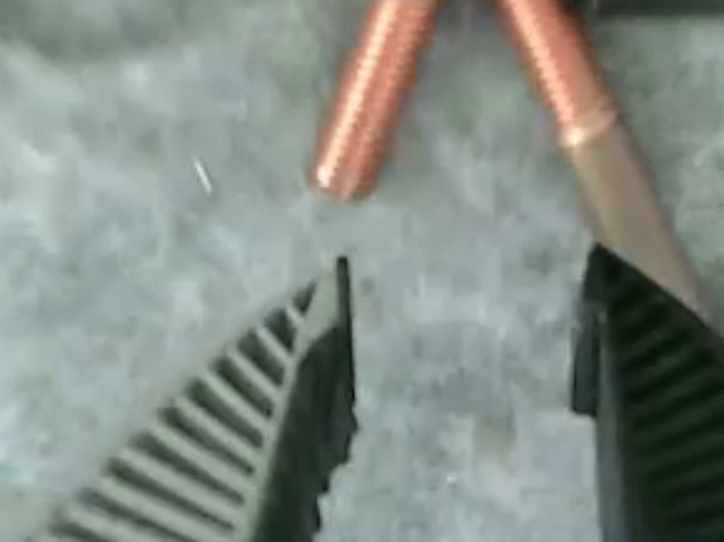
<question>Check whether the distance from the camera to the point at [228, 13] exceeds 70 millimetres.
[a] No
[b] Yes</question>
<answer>b</answer>
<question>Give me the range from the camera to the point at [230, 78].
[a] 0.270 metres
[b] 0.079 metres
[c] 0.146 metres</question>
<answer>c</answer>
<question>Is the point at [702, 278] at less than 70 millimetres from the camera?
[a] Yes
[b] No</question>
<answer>b</answer>
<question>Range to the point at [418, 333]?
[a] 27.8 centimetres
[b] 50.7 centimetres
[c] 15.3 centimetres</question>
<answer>c</answer>
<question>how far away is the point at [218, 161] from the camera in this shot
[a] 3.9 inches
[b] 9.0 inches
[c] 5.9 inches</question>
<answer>c</answer>
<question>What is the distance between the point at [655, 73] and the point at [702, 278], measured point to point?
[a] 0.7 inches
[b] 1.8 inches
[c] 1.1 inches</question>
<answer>c</answer>
